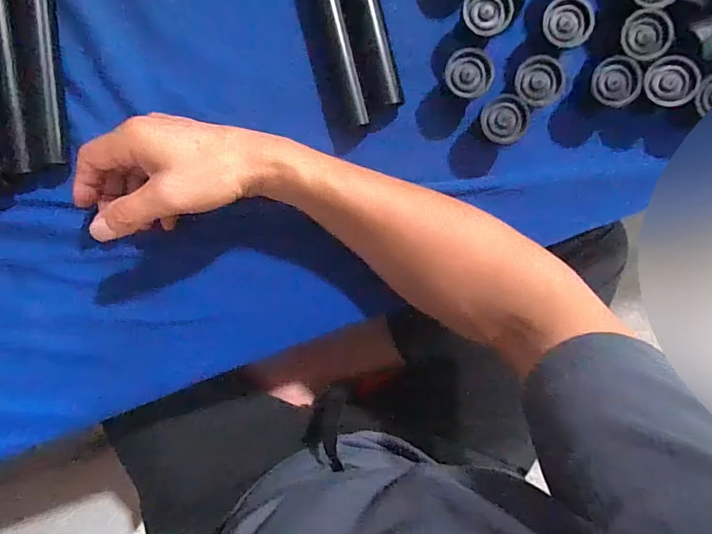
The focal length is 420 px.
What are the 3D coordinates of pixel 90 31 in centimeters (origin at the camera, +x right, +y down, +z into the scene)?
(-21.8, -19.4, 32.4)

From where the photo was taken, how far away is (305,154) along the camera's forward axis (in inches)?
11.23

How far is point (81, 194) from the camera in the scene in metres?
0.296

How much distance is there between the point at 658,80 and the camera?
1.008 ft

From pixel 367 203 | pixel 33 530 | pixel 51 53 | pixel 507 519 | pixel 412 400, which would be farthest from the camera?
pixel 33 530

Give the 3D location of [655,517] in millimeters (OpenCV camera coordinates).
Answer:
(124, 103, 190)

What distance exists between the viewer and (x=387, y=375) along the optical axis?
1.595 ft

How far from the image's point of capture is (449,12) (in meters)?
0.332

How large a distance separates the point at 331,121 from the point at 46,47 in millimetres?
239

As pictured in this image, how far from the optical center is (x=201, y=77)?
341 millimetres

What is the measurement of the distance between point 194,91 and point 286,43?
3.46 inches

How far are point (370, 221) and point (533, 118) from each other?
16.5 centimetres

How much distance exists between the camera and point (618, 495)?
0.204 metres

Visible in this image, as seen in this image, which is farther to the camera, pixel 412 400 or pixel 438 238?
pixel 412 400

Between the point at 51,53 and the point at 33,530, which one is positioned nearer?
the point at 51,53

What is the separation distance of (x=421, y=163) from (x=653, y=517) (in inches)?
10.09

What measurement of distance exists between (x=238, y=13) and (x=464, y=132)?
0.211 metres

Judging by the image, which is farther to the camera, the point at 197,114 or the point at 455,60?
the point at 197,114

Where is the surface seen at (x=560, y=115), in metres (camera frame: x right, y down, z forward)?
(0.161, -0.122, 0.338)

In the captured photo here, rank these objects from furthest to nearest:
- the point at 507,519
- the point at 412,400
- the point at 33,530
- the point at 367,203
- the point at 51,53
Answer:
the point at 33,530 → the point at 412,400 → the point at 51,53 → the point at 367,203 → the point at 507,519

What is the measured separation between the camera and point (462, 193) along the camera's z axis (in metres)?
0.349

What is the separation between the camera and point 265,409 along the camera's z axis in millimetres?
511

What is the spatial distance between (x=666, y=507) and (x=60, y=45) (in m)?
0.482
